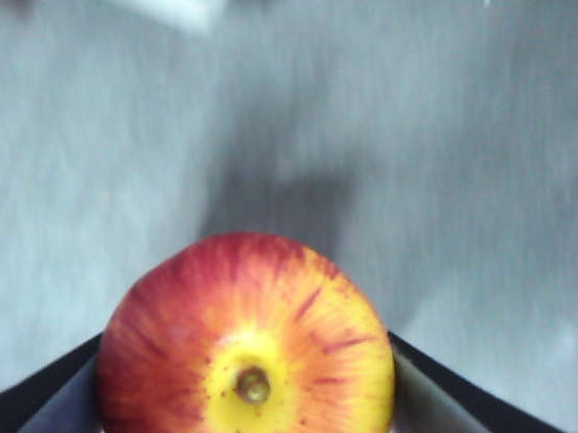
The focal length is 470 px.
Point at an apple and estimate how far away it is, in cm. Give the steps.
Position in the image: (248, 369)
Edge pixels: (96, 370), (392, 367)
Span in the image = sqrt((392 - 96)^2 + (370 - 367)^2) = 296 px
Real span ≈ 6.4 cm
Distance from the camera = focal length * real span / span in the image = 470 * 6.4 / 296 = 10.2 cm
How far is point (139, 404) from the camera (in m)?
0.095
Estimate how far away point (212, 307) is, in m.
0.094
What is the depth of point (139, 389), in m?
0.095
